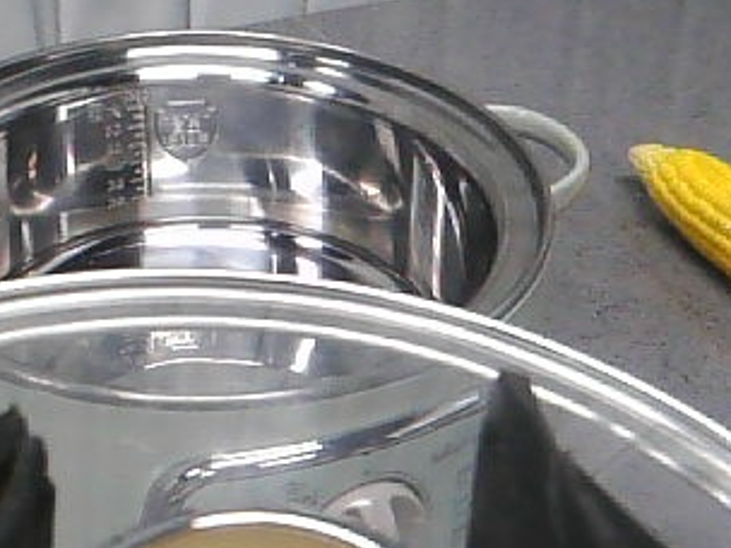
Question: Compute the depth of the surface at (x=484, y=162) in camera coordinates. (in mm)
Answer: Approximately 433 mm.

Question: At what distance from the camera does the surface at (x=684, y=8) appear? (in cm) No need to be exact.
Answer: 92 cm or so.

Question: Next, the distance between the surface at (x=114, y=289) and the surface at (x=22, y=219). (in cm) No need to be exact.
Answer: Close to 29 cm.

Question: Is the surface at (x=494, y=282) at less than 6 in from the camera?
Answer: No.

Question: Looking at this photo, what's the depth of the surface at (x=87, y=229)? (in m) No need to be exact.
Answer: The camera is 0.49 m from the surface at (x=87, y=229).

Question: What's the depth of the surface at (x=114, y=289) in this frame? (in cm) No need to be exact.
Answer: Roughly 19 cm.

